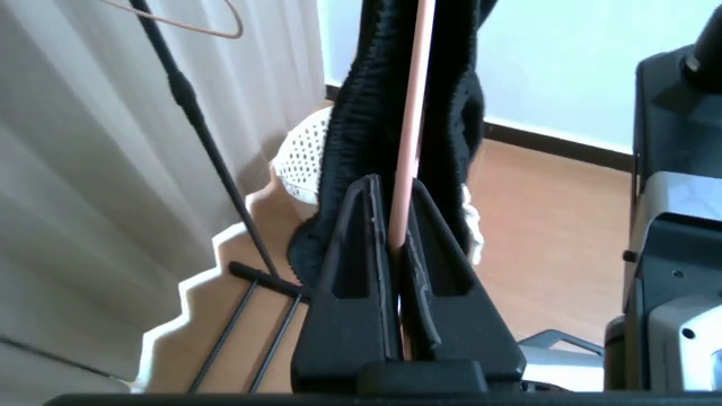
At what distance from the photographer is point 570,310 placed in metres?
1.182

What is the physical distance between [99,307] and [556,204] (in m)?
1.550

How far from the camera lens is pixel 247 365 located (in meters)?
1.156

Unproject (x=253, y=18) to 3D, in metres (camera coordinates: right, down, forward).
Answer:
(-0.335, -0.586, 1.176)

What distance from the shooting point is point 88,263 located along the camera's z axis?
2.907ft

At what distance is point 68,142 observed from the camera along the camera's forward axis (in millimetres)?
765

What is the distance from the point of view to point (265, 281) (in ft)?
4.293

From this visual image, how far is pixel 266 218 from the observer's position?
152.0 cm

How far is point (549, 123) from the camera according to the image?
1492 mm

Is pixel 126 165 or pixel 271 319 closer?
pixel 126 165

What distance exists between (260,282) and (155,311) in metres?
0.338

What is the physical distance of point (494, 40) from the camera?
131.7cm

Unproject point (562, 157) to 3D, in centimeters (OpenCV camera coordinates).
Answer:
(87.7, -19.0, 157.3)

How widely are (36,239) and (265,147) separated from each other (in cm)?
85.7

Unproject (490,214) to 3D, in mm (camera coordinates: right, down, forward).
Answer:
(514, 52, 1431)

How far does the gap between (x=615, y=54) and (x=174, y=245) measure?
1568 mm

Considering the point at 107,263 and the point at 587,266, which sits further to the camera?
the point at 587,266

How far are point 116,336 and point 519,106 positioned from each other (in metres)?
1.607

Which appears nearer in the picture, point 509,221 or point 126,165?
point 126,165

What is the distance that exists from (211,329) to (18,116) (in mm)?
836

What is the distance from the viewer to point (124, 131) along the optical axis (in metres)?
0.889
